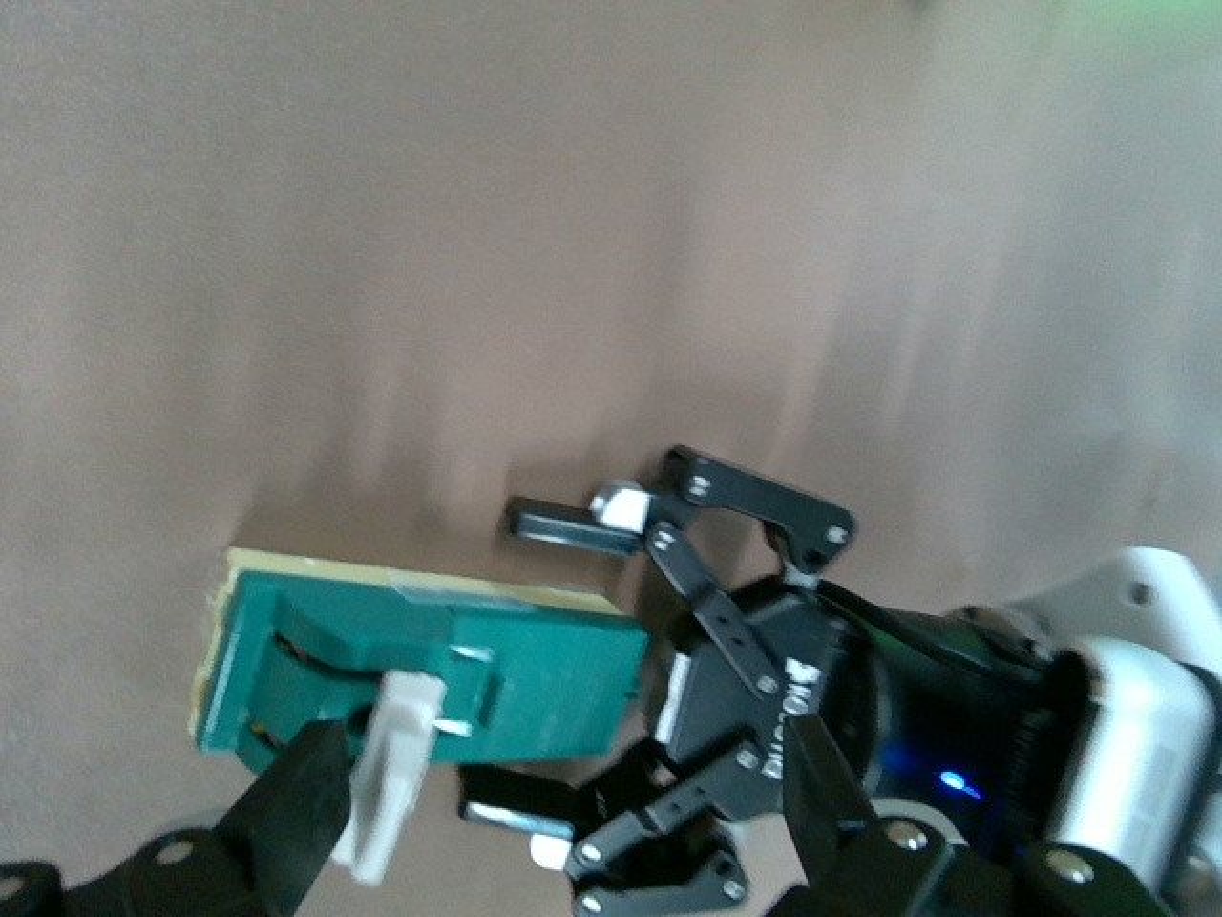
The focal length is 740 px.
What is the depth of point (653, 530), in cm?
21.5
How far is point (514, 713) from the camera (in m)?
0.209
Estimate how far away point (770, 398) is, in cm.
27.9
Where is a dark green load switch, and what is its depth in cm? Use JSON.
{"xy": [545, 671], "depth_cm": 21.2}
